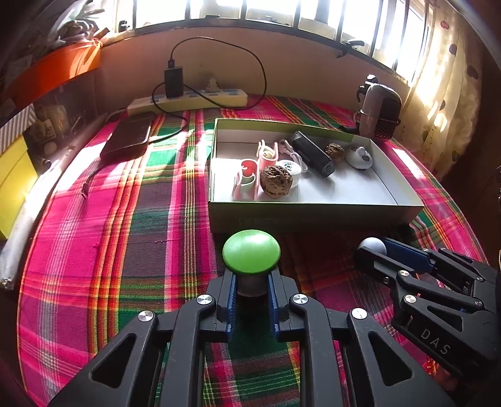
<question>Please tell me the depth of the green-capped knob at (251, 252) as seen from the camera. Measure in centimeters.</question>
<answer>Approximately 10.8 centimeters.</answer>
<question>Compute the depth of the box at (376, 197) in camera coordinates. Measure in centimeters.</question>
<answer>I'd estimate 21.0 centimeters.</answer>
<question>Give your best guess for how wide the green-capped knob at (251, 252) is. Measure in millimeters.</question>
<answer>My estimate is 33 millimeters.</answer>
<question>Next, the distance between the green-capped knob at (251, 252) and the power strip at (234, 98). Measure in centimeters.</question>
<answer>Approximately 35.0 centimeters.</answer>
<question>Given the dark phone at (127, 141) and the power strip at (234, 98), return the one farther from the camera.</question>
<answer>The power strip is the more distant one.</answer>
